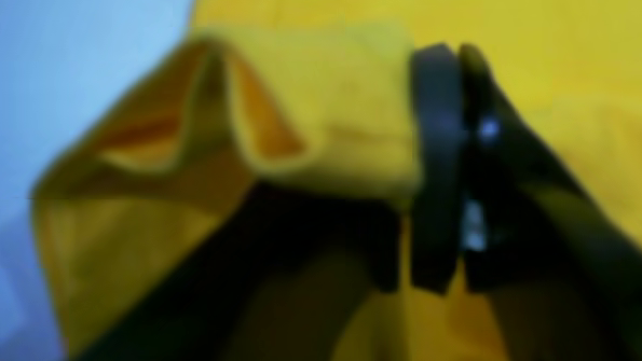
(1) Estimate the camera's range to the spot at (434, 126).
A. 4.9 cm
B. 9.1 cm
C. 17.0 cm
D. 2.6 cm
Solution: B. 9.1 cm
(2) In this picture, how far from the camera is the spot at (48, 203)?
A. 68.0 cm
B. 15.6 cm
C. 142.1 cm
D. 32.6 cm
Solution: B. 15.6 cm
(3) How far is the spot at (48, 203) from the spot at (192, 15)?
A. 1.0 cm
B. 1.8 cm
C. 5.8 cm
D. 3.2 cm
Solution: C. 5.8 cm
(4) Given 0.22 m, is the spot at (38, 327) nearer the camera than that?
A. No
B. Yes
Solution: B. Yes
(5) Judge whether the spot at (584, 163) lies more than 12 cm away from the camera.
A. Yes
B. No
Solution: A. Yes
